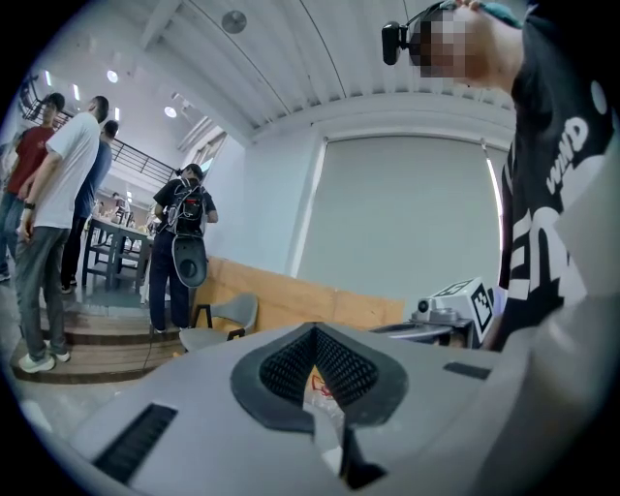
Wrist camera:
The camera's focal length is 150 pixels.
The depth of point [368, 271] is 104 cm.
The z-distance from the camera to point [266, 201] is 139 cm.
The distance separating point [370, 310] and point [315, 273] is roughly 54 cm.
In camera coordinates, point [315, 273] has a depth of 120 cm.
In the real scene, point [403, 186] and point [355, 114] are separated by 94 cm, point to point.
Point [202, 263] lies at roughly 110 cm from the camera.
